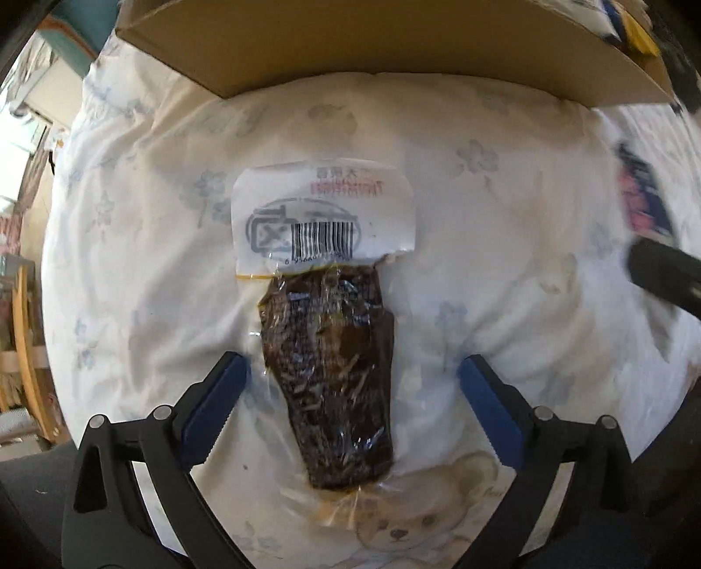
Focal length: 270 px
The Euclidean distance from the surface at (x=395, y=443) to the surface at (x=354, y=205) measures 9.0 centimeters.
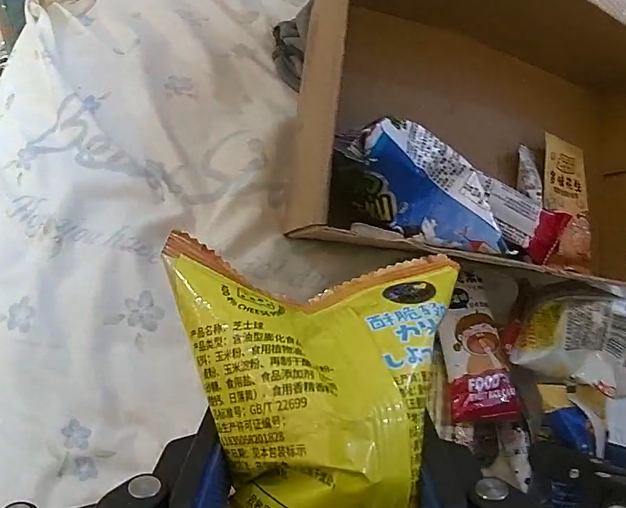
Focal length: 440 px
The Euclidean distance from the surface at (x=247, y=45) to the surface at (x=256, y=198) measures 15.9 centimeters.
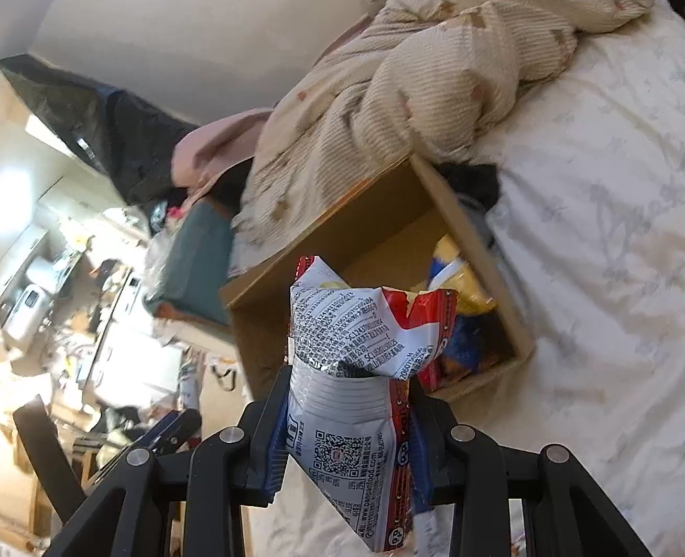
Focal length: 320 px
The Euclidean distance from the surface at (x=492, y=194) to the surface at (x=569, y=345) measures 19.9 centimeters.
